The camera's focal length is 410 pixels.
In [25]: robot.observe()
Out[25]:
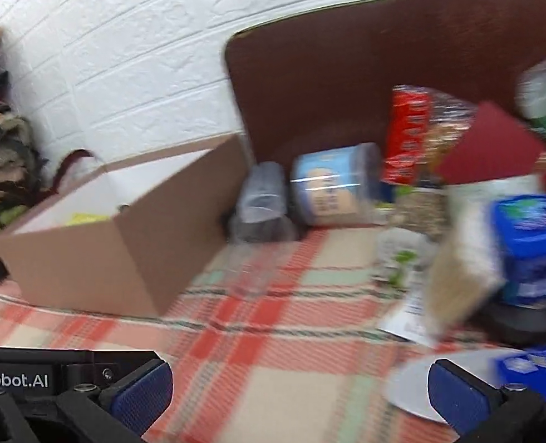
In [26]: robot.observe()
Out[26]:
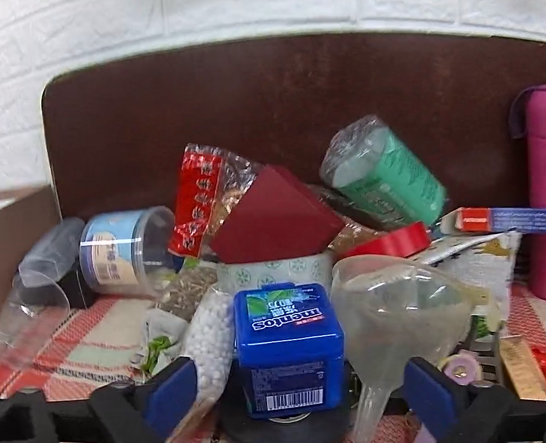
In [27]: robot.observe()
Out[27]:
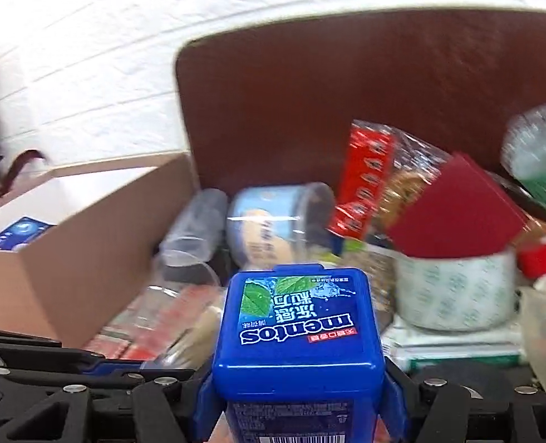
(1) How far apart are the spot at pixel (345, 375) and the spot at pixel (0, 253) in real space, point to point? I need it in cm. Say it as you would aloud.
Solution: Thirty-four centimetres
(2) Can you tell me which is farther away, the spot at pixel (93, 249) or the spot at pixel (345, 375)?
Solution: The spot at pixel (93, 249)
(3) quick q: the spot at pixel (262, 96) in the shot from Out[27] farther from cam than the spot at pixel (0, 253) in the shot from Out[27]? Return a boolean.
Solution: True
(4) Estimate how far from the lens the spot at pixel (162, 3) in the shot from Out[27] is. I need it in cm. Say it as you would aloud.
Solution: Forty-four centimetres
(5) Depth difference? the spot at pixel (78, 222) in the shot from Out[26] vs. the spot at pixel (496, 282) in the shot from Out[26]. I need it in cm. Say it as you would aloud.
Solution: Twenty-one centimetres
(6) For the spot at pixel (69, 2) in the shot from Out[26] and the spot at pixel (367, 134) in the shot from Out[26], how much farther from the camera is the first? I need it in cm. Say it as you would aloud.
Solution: Ten centimetres
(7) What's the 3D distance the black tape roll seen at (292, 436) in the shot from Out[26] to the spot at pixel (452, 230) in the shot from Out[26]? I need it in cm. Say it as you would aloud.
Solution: Twenty-two centimetres
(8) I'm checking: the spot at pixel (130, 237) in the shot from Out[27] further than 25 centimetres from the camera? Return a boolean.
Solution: True
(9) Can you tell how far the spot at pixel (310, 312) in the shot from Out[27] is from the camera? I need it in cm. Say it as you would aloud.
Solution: Twelve centimetres
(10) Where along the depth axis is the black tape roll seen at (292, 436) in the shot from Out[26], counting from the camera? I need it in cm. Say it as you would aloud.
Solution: Twenty-one centimetres
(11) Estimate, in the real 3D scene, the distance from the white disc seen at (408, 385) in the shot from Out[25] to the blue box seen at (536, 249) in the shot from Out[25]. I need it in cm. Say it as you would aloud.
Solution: Twelve centimetres
